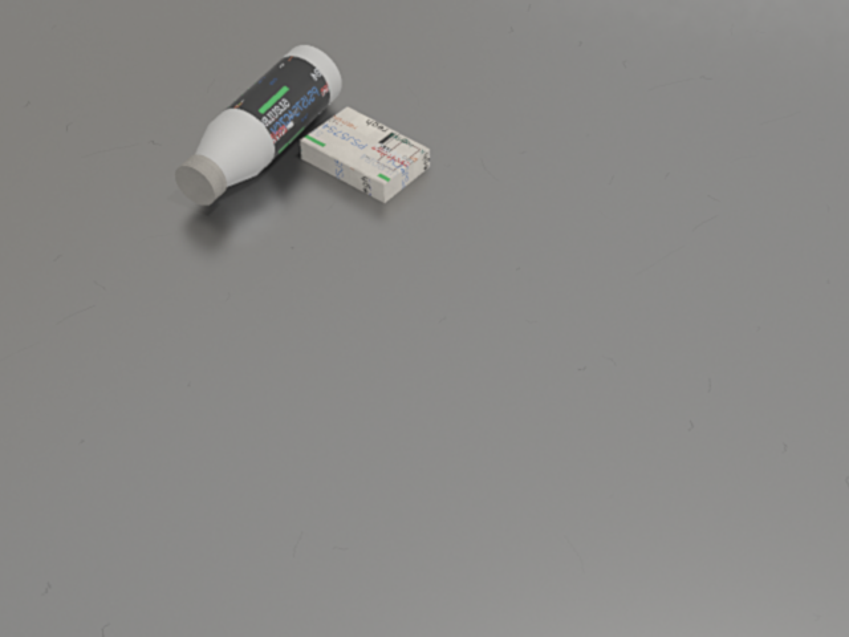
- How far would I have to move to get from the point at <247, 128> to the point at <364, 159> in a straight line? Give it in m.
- Approximately 0.077 meters.
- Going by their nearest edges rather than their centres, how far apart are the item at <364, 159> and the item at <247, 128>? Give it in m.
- Approximately 0.006 meters.
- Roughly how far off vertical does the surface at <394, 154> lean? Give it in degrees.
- Approximately 90 degrees.
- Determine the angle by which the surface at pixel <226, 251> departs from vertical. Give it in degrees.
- Approximately 90 degrees.
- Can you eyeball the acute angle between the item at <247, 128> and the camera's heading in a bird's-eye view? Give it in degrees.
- Approximately 29 degrees.
